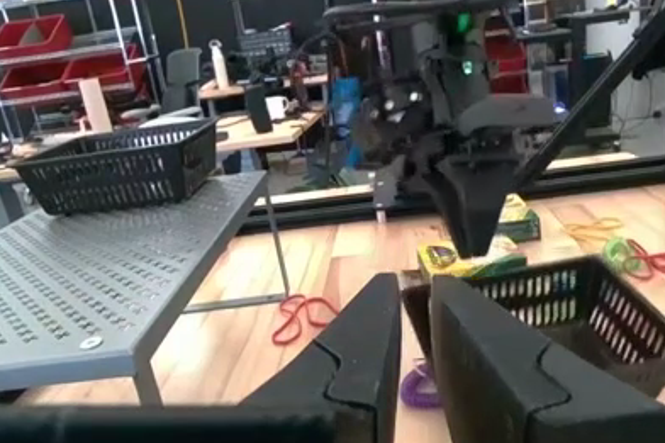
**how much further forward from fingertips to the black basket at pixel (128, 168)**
about 0.335 m

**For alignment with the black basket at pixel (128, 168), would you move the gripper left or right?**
left

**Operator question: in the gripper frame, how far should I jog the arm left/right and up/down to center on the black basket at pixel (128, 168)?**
0.207 m to the left; 0.068 m down

